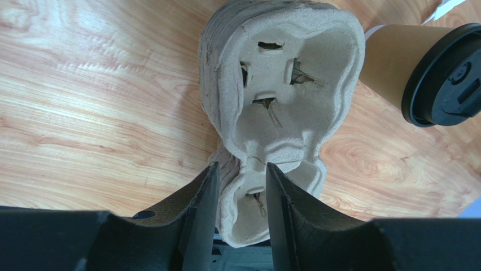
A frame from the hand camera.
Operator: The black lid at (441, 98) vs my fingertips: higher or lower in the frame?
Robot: higher
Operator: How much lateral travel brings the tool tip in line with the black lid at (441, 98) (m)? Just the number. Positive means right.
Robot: 0.158
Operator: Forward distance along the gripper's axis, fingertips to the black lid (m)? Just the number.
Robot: 0.067
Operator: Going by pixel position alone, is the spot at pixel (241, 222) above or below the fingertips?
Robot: below
